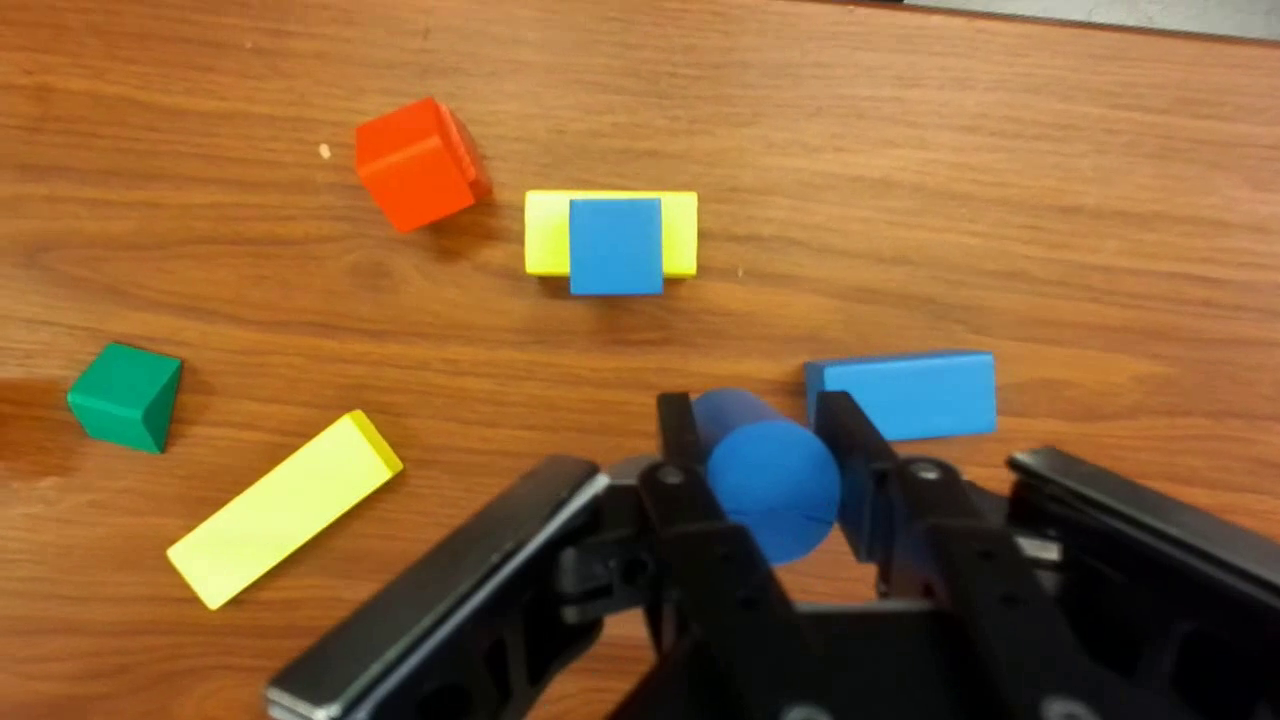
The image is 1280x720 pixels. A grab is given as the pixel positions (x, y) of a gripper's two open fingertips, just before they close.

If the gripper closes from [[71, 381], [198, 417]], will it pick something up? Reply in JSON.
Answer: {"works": true}

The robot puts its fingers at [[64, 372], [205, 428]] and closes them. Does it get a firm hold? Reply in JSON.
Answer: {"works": true}

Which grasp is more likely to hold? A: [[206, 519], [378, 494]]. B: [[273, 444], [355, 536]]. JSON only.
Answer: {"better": "B", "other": "too_narrow"}

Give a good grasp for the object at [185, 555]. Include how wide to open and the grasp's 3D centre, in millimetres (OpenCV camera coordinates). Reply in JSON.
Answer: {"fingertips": [[254, 455], [334, 554]], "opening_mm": 52, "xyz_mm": [-142, 58, 299]}

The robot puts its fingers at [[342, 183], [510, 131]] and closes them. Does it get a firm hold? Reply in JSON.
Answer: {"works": true}

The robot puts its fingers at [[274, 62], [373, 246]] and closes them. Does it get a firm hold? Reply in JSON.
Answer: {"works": false, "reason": "slips"}

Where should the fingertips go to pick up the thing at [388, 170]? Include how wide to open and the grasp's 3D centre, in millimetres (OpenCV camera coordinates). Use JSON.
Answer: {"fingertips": [[361, 198], [501, 141]], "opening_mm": 56, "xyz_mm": [-78, -71, 272]}

